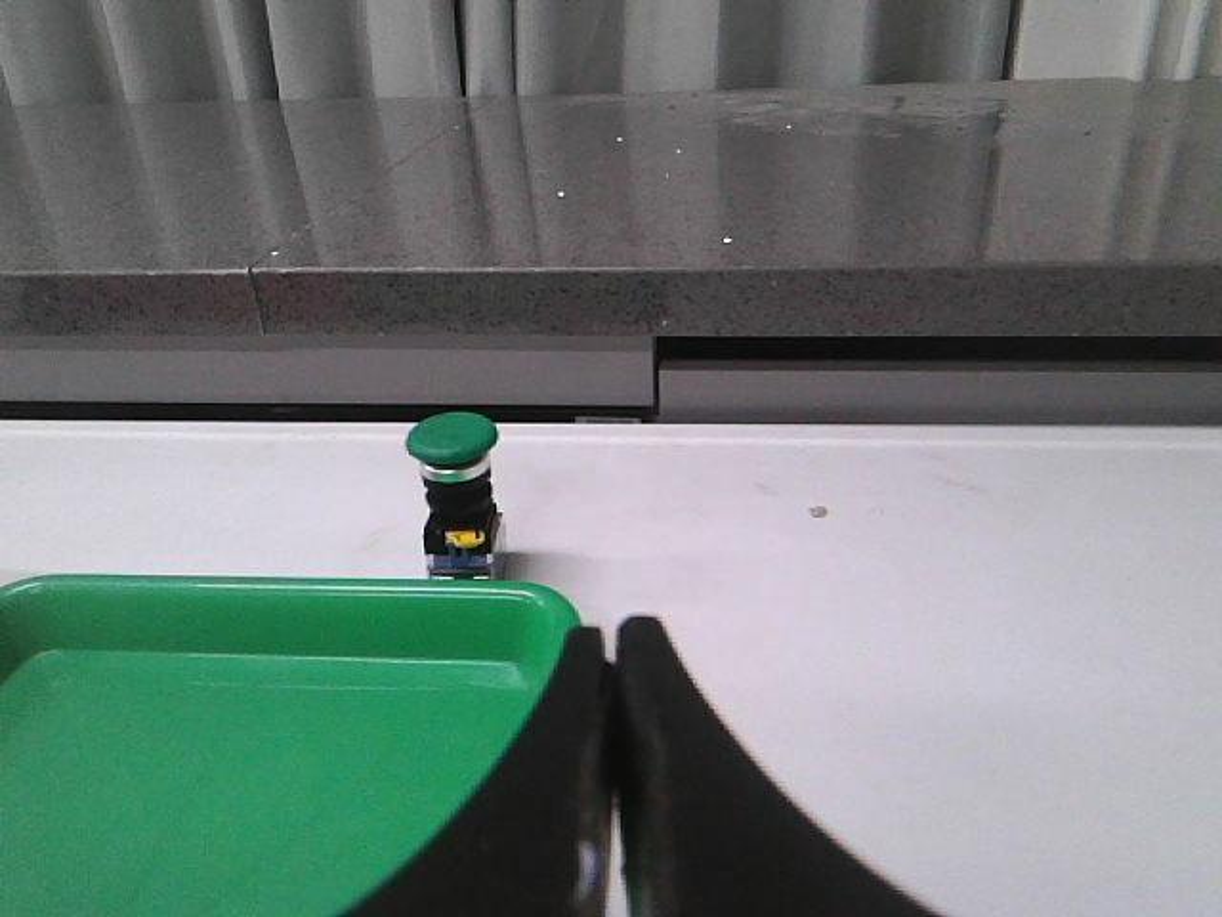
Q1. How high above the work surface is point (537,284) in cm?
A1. 9.0 centimetres.

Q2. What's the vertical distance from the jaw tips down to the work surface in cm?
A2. 17.7 centimetres.

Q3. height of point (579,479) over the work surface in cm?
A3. 0.0 centimetres.

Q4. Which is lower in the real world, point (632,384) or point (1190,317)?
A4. Point (632,384).

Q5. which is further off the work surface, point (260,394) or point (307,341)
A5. Point (307,341).

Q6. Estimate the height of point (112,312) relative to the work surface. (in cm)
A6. 7.5 centimetres.

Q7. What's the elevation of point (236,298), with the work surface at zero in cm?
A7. 8.3 centimetres.

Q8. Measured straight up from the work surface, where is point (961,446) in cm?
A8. 0.0 centimetres.

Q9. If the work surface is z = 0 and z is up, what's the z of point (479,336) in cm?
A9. 5.8 centimetres.

